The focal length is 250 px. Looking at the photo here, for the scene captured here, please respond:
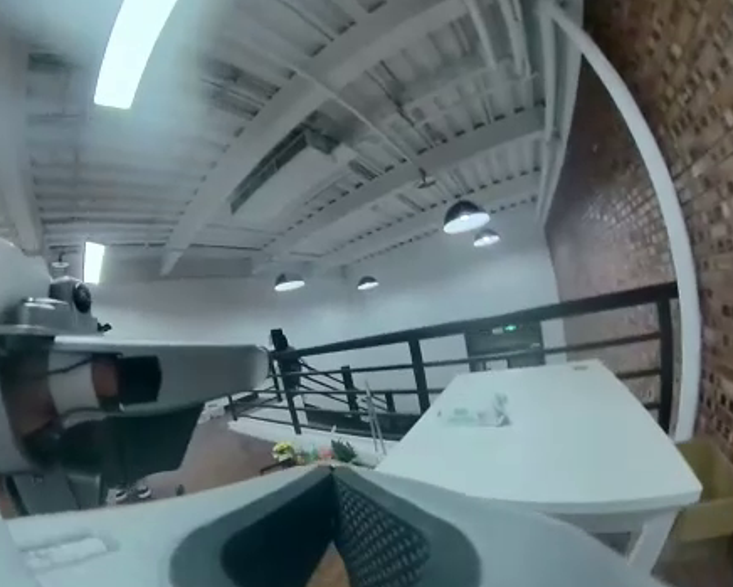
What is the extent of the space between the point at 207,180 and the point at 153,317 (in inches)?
105.95

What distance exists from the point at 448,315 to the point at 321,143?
5.44m

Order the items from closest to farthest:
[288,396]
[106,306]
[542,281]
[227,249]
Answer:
1. [288,396]
2. [106,306]
3. [227,249]
4. [542,281]

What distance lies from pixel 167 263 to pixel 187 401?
4500 millimetres

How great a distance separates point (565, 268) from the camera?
13.644ft

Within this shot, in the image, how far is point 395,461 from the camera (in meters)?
0.49

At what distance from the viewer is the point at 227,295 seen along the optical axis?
467.5cm

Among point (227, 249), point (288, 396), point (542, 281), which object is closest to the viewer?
point (288, 396)

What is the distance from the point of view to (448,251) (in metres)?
6.64

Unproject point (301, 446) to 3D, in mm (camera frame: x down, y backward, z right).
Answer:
(1423, -2047, -585)

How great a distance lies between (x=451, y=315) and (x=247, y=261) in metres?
5.15

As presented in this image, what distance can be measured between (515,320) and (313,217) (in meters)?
3.53

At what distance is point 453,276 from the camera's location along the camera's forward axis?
658.6 cm

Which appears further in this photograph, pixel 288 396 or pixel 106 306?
pixel 106 306

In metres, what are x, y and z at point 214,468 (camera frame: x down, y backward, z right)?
(1.676, -1.831, -1.463)

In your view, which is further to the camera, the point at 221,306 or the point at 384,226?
the point at 384,226

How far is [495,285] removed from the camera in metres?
6.08

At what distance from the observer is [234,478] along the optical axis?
1.65 metres

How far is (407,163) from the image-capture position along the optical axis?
3263 mm

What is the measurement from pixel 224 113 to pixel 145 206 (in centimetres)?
158.3

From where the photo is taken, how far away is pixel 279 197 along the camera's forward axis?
2.75 metres

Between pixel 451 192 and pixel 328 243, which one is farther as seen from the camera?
pixel 328 243

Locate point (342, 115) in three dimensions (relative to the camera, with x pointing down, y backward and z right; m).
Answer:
(-1.698, -2.230, -0.187)
